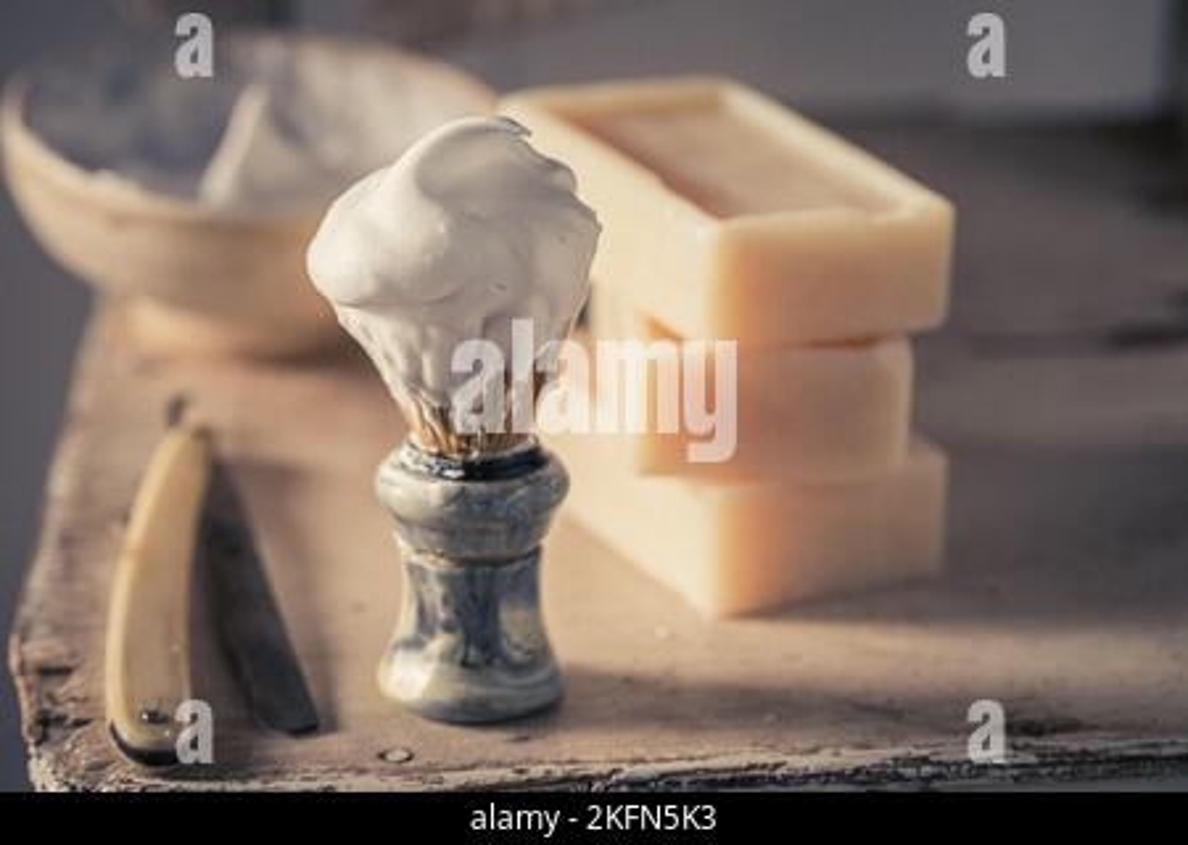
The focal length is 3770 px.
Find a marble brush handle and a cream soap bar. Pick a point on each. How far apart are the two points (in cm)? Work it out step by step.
Marble brush handle: pixel (471, 584), depth ≈ 74.7 cm
Cream soap bar: pixel (743, 212), depth ≈ 80.7 cm
Difference in the image plane ≈ 9.6 cm
Depth difference = 80.7 − 74.7 = 6.0 cm
Straight-line distance = √(difference in the image plane² + depth difference²) = √(9.6² + 6.0²) = 11.3 cm
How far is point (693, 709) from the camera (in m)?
0.762
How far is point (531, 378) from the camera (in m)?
0.729
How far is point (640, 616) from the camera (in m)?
0.804
